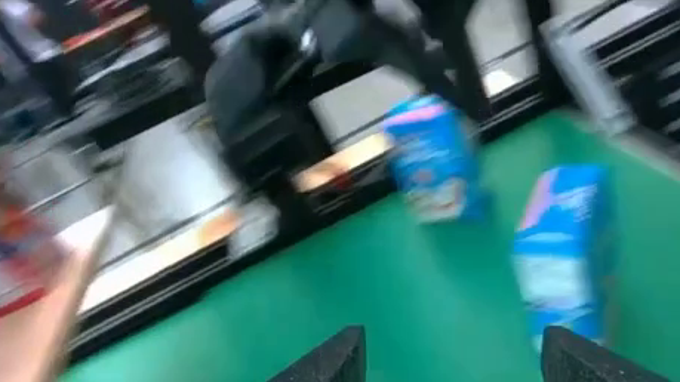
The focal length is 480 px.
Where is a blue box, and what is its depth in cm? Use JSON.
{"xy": [434, 166], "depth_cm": 46.6}
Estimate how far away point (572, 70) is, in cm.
54.0
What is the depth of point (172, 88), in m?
0.853
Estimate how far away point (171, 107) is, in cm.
87.9
